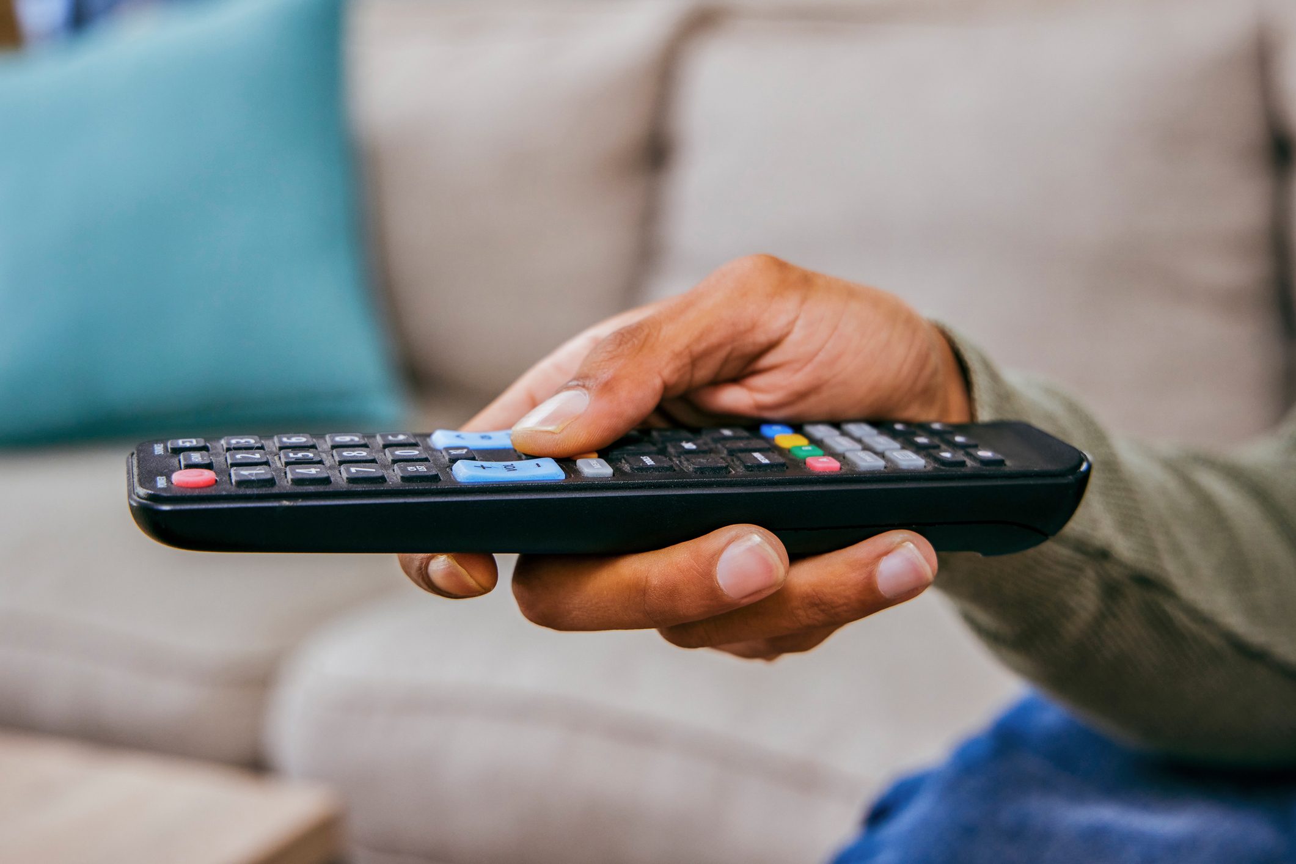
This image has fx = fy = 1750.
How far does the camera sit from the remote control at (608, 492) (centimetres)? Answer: Roughly 37.1 centimetres.
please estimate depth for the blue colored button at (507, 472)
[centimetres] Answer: 37.3 centimetres or so.
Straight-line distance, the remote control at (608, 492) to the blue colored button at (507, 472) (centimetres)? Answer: The distance is about 2.2 centimetres.
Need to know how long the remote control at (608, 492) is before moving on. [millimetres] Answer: My estimate is 207 millimetres.
